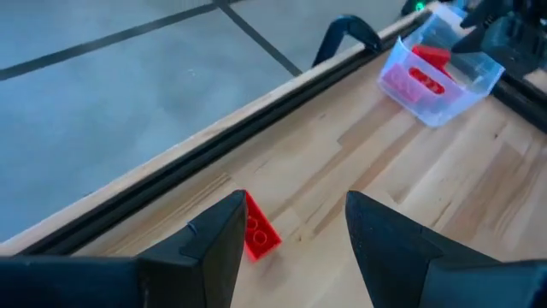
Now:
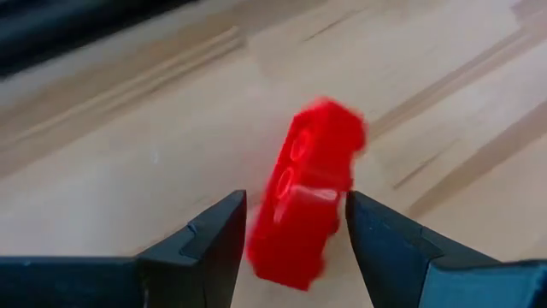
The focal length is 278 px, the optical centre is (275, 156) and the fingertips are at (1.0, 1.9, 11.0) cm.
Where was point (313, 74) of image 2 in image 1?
[261, 184]
